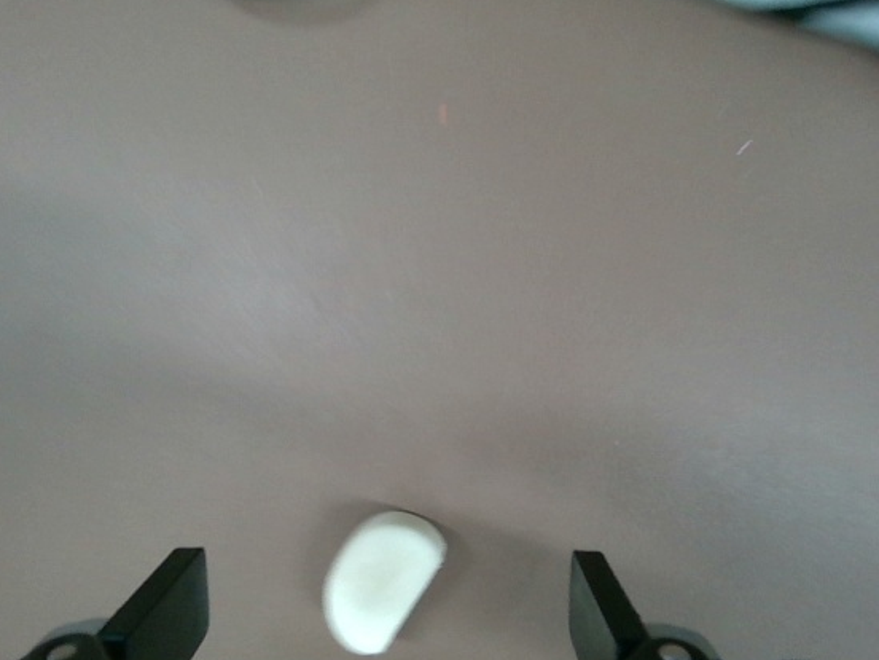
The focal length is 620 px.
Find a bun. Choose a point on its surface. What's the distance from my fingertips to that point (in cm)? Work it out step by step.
Where the fingertips would meet: at (388, 586), depth ≈ 16.4 cm
Bun: at (384, 581), depth ≈ 28.0 cm
Ahead = object depth - fingertip depth = 28.0 - 16.4 = 11.6 cm
Right of the fingertips ≈ -0.9 cm
Down from the fingertips ≈ 4.2 cm
Distance = √(ahead² + right² + down²) = √(11.6² + (-0.9)² + 4.2²) = 12.4 cm
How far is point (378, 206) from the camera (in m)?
0.311
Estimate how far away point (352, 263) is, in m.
0.311
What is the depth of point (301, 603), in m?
0.313
